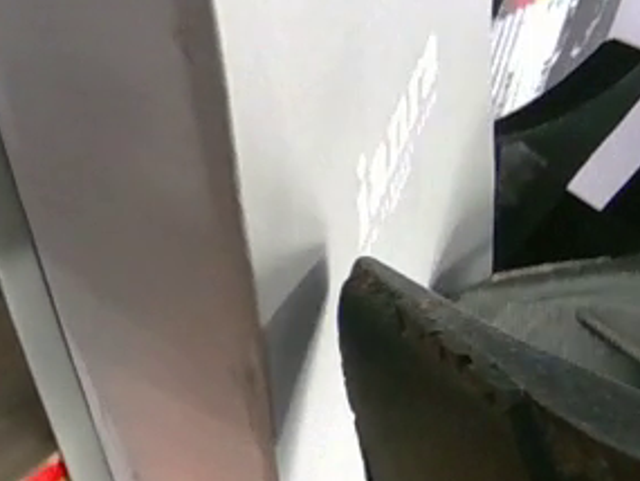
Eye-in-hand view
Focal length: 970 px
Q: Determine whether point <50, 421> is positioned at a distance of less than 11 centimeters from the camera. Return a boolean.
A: false
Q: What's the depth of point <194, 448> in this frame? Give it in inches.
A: 6.2 inches from the camera.
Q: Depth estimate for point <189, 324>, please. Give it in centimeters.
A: That's 13.6 centimeters.
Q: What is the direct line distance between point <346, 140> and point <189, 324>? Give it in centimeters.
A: They're about 3.7 centimeters apart.
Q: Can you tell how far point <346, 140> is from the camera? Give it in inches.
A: The depth is 5.9 inches.
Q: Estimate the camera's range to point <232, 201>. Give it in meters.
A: 0.117 meters, roughly.
